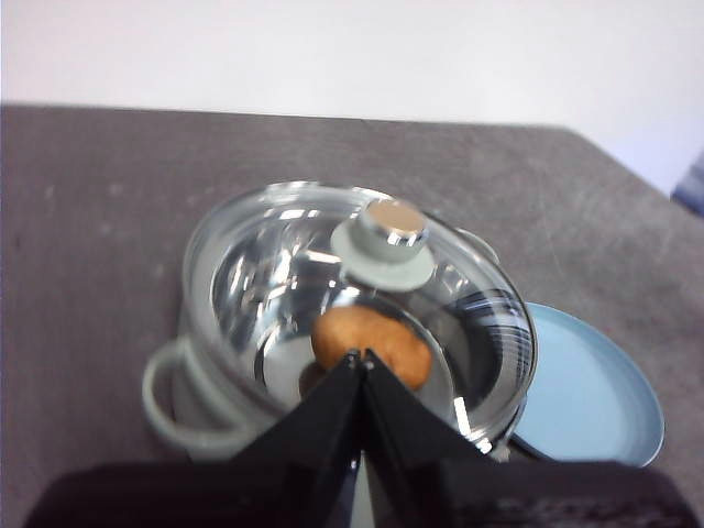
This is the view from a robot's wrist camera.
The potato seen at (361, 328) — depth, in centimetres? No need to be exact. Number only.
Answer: 36
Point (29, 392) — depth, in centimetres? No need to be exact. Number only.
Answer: 37
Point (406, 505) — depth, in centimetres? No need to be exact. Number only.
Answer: 7
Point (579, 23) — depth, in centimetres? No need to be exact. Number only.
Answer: 99
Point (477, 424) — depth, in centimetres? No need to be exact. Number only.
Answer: 30
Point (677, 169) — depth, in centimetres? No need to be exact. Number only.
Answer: 157
